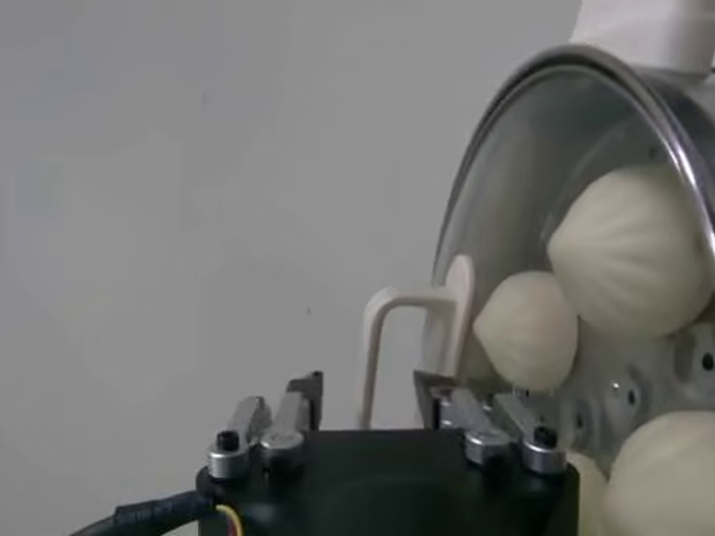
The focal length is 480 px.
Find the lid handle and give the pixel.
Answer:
(373, 341)

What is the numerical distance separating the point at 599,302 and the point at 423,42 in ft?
1.298

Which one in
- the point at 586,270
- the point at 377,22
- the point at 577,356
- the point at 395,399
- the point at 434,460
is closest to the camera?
the point at 434,460

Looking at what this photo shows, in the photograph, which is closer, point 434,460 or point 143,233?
point 434,460

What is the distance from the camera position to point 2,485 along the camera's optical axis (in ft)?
1.945

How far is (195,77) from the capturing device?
50.8cm

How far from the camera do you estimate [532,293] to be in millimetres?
291

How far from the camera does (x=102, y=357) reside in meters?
0.569

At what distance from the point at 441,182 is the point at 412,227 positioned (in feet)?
0.196

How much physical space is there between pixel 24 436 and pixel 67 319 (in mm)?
168

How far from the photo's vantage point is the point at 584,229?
0.743 ft

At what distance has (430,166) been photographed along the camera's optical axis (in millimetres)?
536

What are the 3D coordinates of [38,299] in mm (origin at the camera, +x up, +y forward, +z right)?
(-37, 554, -379)

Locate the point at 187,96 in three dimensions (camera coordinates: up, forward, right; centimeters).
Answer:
(18.4, 51.2, -18.4)

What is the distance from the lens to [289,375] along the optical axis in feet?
1.904

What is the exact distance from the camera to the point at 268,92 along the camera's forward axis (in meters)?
0.512

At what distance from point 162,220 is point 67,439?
1.009 feet

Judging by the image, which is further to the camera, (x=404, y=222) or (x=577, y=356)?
(x=404, y=222)
